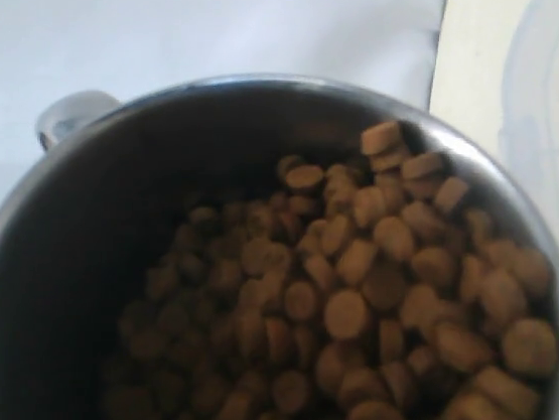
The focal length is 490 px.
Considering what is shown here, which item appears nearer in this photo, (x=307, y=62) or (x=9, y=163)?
(x=9, y=163)

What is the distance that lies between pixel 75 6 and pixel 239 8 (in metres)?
0.103

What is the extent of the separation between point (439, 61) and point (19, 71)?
305 mm

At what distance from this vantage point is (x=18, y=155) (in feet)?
1.047

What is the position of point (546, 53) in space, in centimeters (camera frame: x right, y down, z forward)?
(16.2, -9.5, 30.3)

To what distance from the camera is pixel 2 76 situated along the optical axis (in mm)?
301

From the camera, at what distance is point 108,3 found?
30.7 cm

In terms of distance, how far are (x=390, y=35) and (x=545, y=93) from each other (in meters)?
0.119

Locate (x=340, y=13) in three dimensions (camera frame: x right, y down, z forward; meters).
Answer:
(0.044, -0.140, 0.352)

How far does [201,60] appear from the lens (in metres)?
0.337

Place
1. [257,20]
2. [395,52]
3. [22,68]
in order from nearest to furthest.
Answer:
1. [22,68]
2. [257,20]
3. [395,52]

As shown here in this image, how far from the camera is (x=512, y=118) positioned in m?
0.333

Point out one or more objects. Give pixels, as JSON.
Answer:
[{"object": "short shiny steel mug", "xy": [88, 239]}, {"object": "small loop handle", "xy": [72, 118]}]

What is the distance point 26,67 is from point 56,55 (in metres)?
0.019

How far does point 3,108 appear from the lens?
30.7 centimetres

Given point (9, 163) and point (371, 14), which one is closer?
point (9, 163)

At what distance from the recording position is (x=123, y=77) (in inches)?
12.76

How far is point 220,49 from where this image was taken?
1.108 ft
